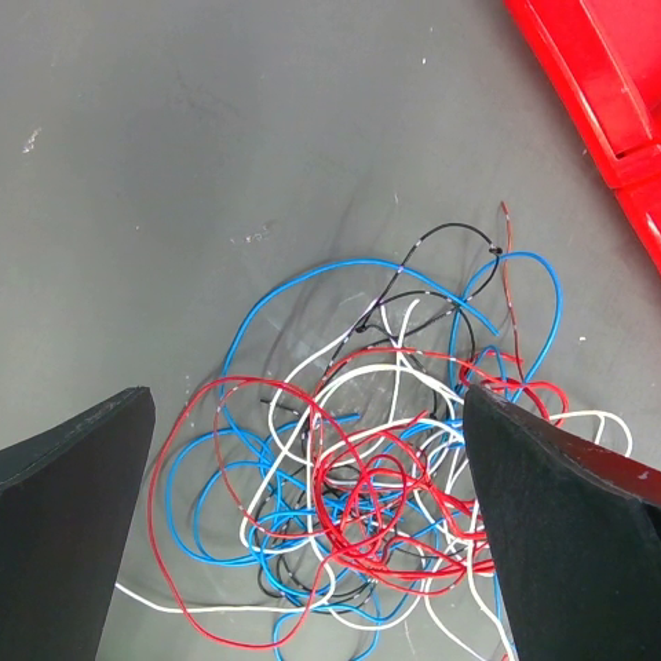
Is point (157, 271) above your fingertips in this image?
Yes.

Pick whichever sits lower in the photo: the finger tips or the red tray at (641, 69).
The finger tips are lower in the photo.

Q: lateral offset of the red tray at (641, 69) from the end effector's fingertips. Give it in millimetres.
Looks like 183 mm right.

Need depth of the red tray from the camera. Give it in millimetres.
Depth: 290 mm.

